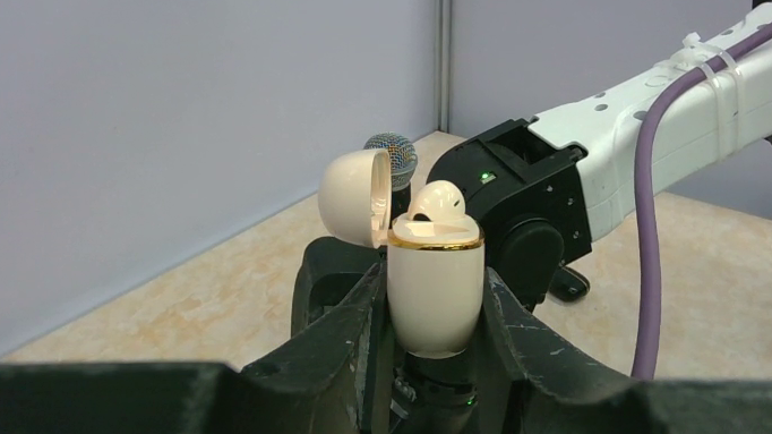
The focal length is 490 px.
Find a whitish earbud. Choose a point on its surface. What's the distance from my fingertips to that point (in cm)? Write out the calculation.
Where the fingertips would meet: at (432, 280), depth: about 14.9 cm
Whitish earbud: at (436, 205), depth: about 11.1 cm
Ahead = object depth - fingertip depth = 11.1 - 14.9 = -3.8 cm
Right of the fingertips: about 0.1 cm
Down from the fingertips: about -2.2 cm
Straight-line distance = sqrt(ahead^2 + right^2 + down^2) = sqrt((-3.8)^2 + 0.1^2 + (-2.2)^2) = 4.4 cm
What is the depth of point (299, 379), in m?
0.069
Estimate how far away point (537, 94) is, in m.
0.965
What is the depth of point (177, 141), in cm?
63.3
